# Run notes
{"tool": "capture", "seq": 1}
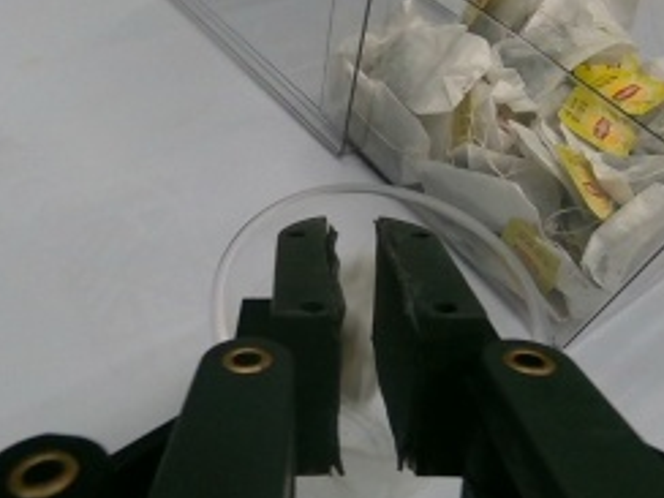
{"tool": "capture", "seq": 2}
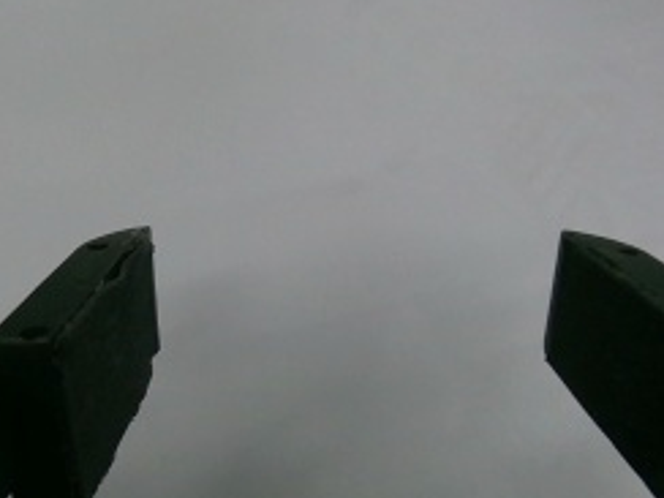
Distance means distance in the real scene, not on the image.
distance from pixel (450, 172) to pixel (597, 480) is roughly 8.8 centimetres
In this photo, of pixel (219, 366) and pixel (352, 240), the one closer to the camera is pixel (219, 366).
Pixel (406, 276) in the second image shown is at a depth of 15.6 centimetres.
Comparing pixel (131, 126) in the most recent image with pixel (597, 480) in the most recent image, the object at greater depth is pixel (131, 126) in the most recent image.
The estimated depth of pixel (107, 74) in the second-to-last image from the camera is 31.2 centimetres.
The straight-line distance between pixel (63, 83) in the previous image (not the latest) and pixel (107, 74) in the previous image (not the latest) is 2.3 centimetres.
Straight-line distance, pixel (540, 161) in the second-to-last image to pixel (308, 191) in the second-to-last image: 9.9 centimetres.
